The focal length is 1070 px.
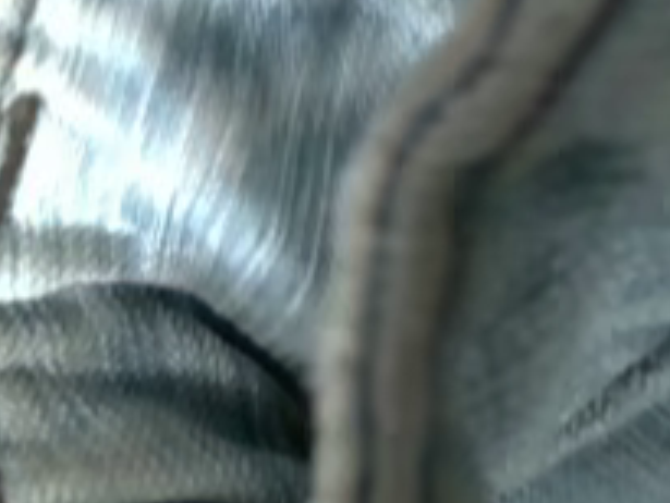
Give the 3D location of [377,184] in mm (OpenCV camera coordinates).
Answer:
(3, -5, 74)

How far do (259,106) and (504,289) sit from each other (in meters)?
0.023

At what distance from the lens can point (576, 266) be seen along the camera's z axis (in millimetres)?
79

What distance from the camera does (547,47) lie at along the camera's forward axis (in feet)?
0.213

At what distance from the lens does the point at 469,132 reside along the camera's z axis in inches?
2.73

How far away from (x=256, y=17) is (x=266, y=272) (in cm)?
2.1

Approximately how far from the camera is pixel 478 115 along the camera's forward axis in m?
0.069

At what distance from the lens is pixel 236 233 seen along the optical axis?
81 mm

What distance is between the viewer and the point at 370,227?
7.6 centimetres

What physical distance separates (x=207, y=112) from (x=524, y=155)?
0.073 ft

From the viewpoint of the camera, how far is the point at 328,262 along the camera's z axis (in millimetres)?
80

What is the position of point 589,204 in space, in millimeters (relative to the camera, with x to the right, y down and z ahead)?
(18, -3, 74)

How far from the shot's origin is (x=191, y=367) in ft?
0.302

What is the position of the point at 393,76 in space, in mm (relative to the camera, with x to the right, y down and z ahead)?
(4, -12, 70)

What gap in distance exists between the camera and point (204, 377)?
0.092 metres
